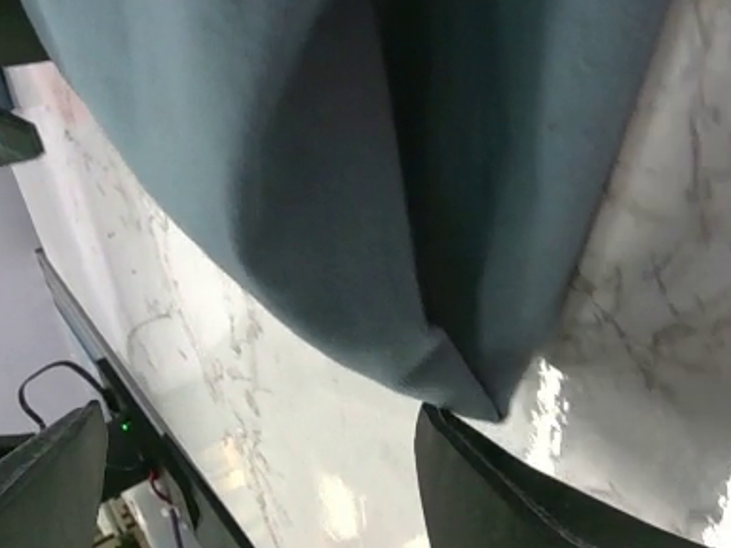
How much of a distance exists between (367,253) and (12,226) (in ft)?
2.587

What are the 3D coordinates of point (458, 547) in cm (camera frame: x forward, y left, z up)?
(11.9, -1.5, -4.4)

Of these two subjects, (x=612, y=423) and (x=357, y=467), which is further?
(x=357, y=467)

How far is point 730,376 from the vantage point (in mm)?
114

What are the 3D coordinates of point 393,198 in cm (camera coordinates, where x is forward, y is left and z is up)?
(11.8, -0.4, 1.2)

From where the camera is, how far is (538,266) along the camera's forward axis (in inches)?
5.11

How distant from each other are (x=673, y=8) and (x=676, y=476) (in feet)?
0.248

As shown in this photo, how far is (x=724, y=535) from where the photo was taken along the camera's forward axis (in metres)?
0.127

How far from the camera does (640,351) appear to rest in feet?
0.413

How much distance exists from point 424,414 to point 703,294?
55mm

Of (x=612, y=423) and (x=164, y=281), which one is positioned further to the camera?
(x=164, y=281)

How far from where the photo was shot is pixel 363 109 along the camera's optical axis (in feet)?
0.365

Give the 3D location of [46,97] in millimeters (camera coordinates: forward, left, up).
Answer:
(427, 189, 106)

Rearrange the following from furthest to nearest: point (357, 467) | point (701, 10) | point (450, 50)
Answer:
point (357, 467) → point (450, 50) → point (701, 10)

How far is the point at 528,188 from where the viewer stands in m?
0.123

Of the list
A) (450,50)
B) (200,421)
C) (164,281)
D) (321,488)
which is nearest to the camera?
(450,50)

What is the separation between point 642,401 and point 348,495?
162 millimetres

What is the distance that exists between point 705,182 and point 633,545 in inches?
1.95

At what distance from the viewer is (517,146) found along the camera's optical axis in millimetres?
121

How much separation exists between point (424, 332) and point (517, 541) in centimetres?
4.3

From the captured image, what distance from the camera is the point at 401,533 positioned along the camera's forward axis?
0.243 metres

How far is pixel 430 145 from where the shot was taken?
137 millimetres
